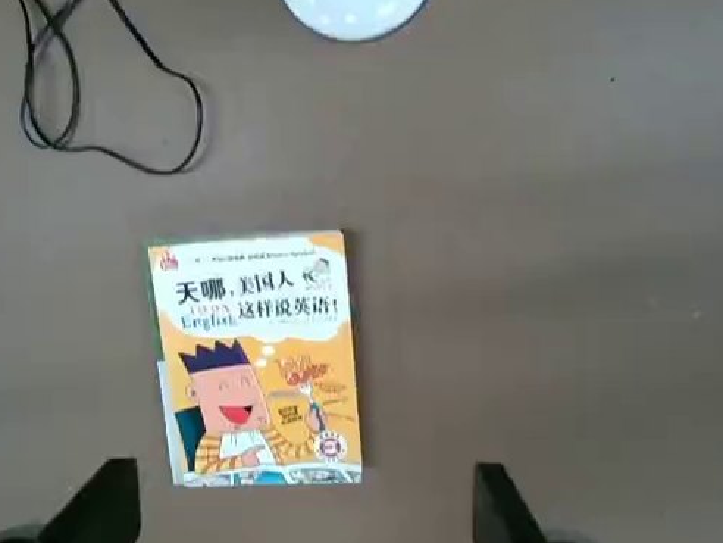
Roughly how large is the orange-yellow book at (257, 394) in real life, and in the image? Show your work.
Physical size ≈ 23.8 cm
Edges: (245, 239), (264, 483)
Size in pixels = √((264 − 245)² + (483 − 239)²) = 245 px
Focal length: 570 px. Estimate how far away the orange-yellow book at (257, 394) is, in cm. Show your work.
Distance = focal length × physical size ÷ size in pixels = 570 × 23.8 ÷ 245 = 55.4 cm
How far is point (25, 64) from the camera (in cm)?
52.2
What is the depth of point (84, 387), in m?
0.575
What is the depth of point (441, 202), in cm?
51.6
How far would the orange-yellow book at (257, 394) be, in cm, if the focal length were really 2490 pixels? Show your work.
Distance = focal length × physical size ÷ size in pixels = 2490 × 23.8 ÷ 245 = 241.9 cm
